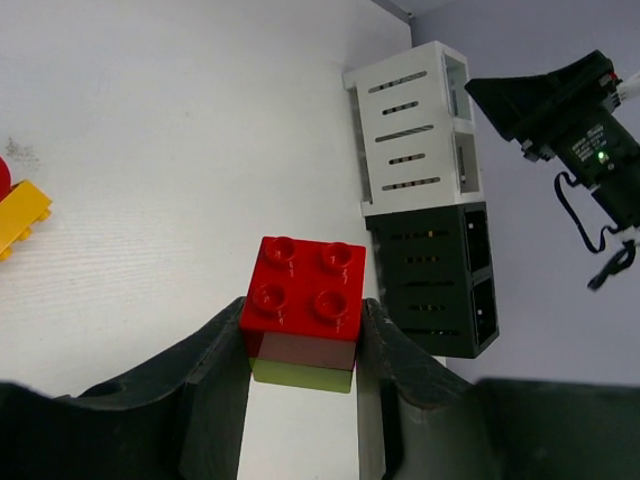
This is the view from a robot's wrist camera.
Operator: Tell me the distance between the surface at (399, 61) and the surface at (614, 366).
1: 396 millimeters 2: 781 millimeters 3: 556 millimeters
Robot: 3: 556 millimeters
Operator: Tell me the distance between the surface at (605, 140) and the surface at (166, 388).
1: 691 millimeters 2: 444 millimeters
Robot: 2: 444 millimeters
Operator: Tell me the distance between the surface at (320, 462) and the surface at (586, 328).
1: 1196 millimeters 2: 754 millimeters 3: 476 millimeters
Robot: 3: 476 millimeters
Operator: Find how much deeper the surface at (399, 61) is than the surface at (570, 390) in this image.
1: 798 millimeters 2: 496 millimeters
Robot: 2: 496 millimeters
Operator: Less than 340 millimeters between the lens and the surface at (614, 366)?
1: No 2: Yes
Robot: 1: No
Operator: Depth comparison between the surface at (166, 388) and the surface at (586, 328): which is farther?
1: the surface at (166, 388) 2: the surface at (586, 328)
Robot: 2: the surface at (586, 328)
